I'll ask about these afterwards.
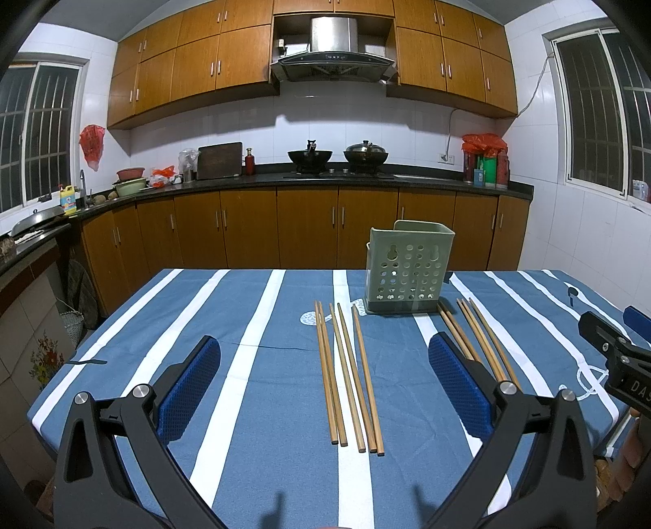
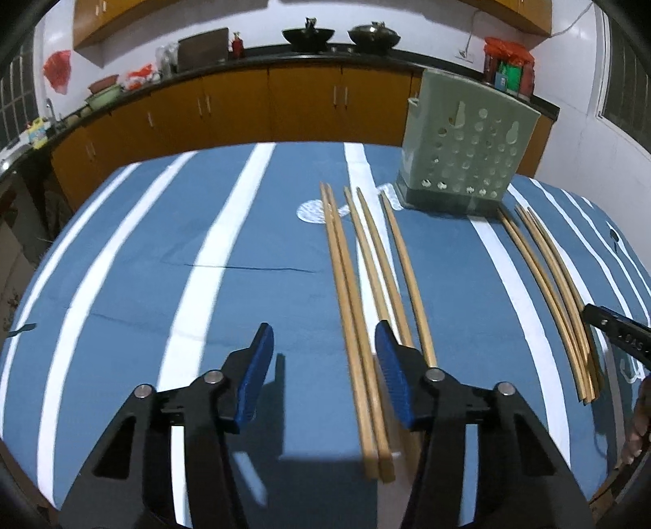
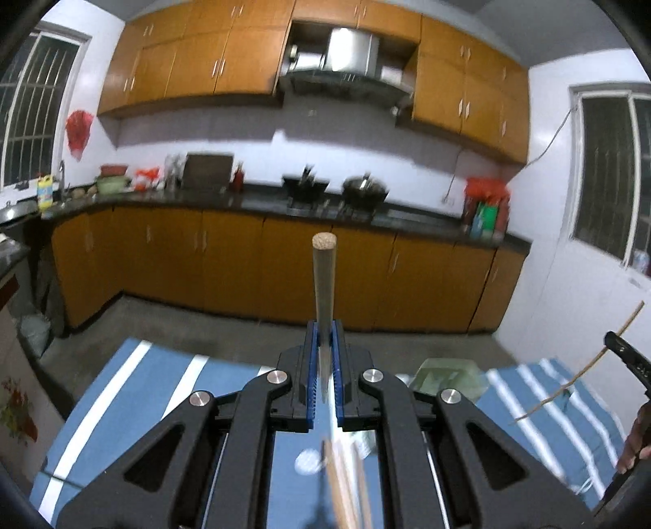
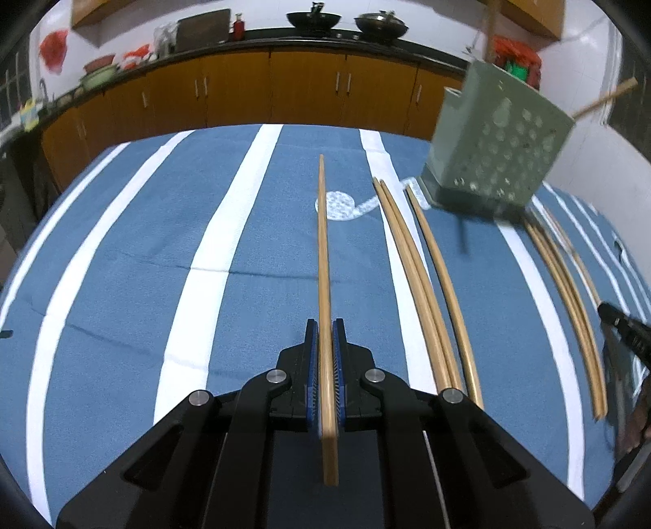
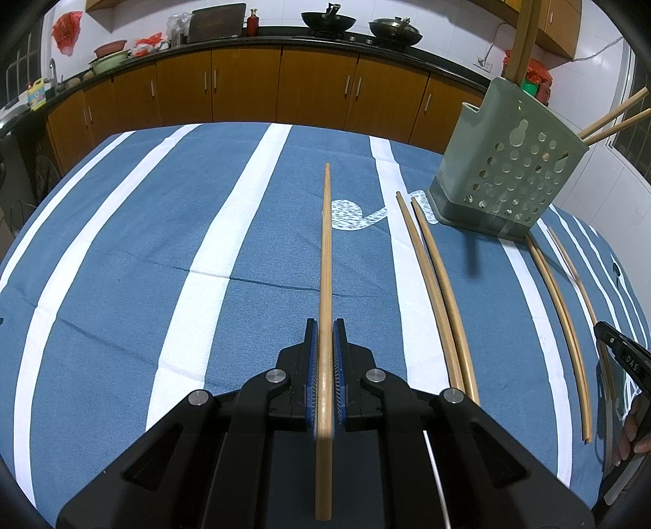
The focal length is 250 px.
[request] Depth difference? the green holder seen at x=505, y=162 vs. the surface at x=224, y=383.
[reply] Estimated 50 mm.
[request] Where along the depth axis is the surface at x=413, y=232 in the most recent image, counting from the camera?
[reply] It's 194 mm away.
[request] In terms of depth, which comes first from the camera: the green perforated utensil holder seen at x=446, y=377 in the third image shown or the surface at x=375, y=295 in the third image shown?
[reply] That would be the green perforated utensil holder seen at x=446, y=377 in the third image shown.
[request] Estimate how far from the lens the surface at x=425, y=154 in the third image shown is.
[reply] 1823 mm from the camera.
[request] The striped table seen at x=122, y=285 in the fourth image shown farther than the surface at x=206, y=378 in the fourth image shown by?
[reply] 25 mm, approximately.
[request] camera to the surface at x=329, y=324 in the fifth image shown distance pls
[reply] Around 127 mm.
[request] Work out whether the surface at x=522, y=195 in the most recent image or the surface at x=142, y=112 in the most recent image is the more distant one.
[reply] My answer is the surface at x=142, y=112 in the most recent image.
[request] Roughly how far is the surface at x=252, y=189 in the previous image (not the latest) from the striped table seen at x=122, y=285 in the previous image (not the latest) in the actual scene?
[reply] ~135 mm
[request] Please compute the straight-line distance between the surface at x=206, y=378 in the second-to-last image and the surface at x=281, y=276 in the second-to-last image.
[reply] I'd say 77 mm.
